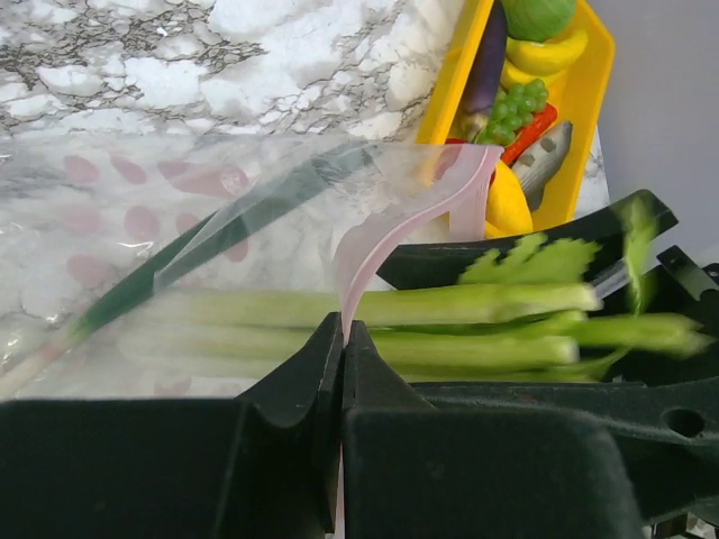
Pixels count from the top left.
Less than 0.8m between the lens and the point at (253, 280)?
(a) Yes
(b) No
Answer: a
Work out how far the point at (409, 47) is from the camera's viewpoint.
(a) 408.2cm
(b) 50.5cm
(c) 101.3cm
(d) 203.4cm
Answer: b
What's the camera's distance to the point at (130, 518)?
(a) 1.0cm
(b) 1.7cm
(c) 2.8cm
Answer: c
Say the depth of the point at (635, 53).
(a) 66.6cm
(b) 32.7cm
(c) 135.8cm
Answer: a
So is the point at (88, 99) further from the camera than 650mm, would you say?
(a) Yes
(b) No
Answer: b
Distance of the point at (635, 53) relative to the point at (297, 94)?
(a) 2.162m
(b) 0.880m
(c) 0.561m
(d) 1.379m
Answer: c
